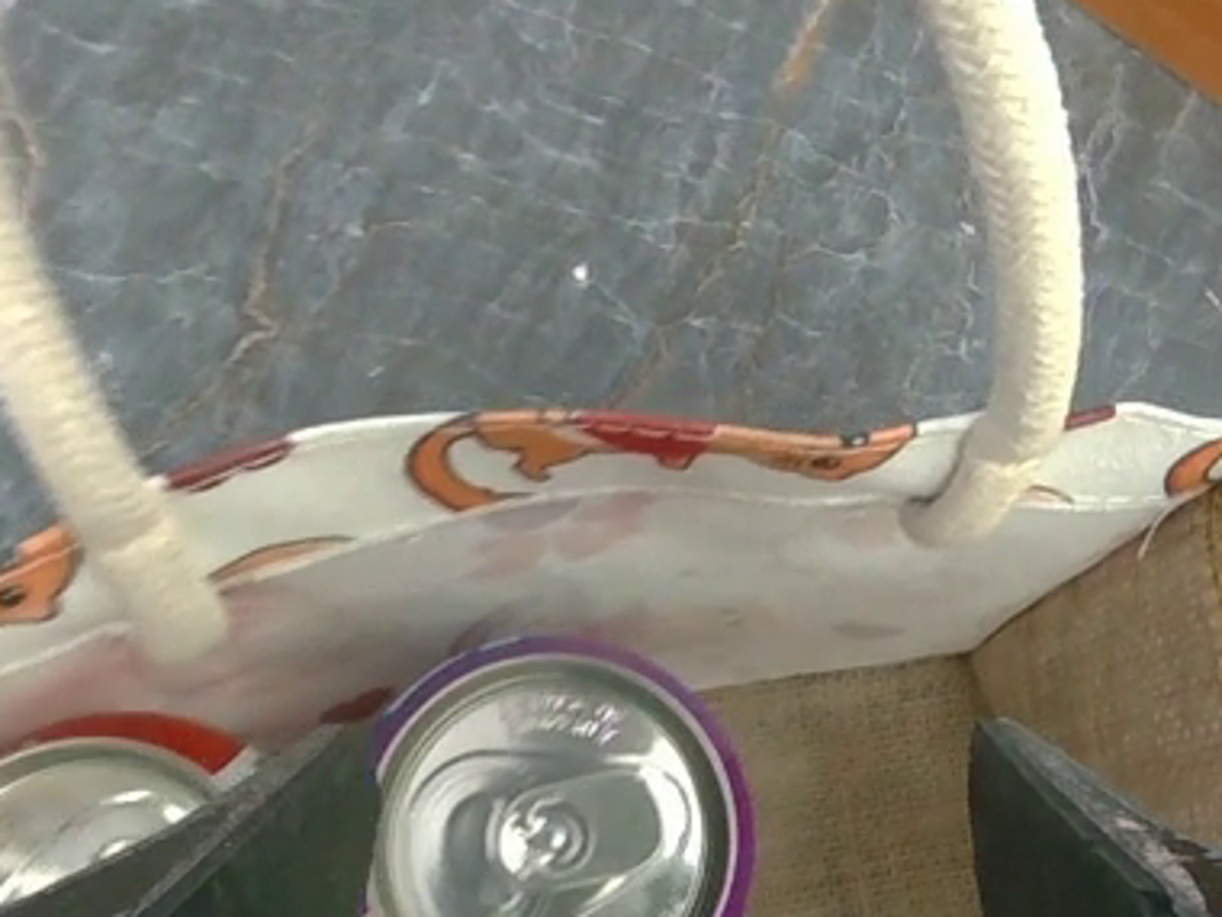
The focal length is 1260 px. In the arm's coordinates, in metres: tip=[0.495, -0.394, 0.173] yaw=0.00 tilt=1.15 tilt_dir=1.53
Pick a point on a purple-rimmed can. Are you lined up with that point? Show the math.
Purple-rimmed can: pixel (561, 841)
Going straight down, the gripper lands at: (646, 777)
Offset right in the image: about -0.012 m
Offset up in the image: about -0.009 m
Image right, in the arm's axes = (cos(yaw), sin(yaw)) = (cos(0.00), sin(0.00)) = (1.000, 0.000)
Image up, in the arm's axes = (-sin(yaw), cos(yaw)) = (0.000, 1.000)
Move = offset right * image right + offset up * image up = -0.012 * (1.000, 0.000) + (-0.009) * (0.000, 1.000) = (-0.012, -0.009) m
New position = tip + move = (0.495, -0.394) + (-0.012, -0.009) = (0.483, -0.403) m
Distance to move = sqrt((-0.012)^2 + (-0.009)^2) = 0.015 m
Lined up (within 0.02 m)? 0.015 < 0.02, so yes
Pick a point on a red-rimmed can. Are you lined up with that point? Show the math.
Red-rimmed can: pixel (40, 834)
Going straight down, the gripper lands at: (646, 777)
Offset right in the image: about -0.084 m
Offset up in the image: about -0.009 m
Image right, in the arm's axes = (cos(yaw), sin(yaw)) = (cos(0.00), sin(0.00)) = (1.000, 0.000)
Image up, in the arm's axes = (-sin(yaw), cos(yaw)) = (0.000, 1.000)
Move = offset right * image right + offset up * image up = -0.084 * (1.000, 0.000) + (-0.009) * (0.000, 1.000) = (-0.084, -0.009) m
New position = tip + move = (0.495, -0.394) + (-0.084, -0.009) = (0.411, -0.403) m
Distance to move = sqrt((-0.084)^2 + (-0.009)^2) = 0.084 m
Lined up (within 0.02 m)? 0.084 >= 0.02, so no
